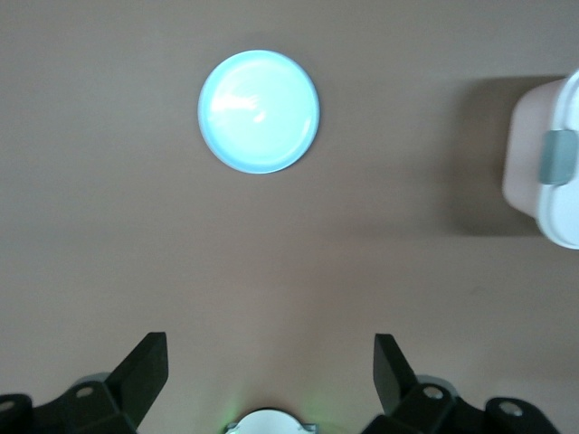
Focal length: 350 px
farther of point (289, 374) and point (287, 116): Point (289, 374)
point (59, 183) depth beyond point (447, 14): 81 mm
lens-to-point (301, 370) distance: 685 mm
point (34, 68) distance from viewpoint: 553 mm
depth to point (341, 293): 641 mm
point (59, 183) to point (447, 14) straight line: 684 mm
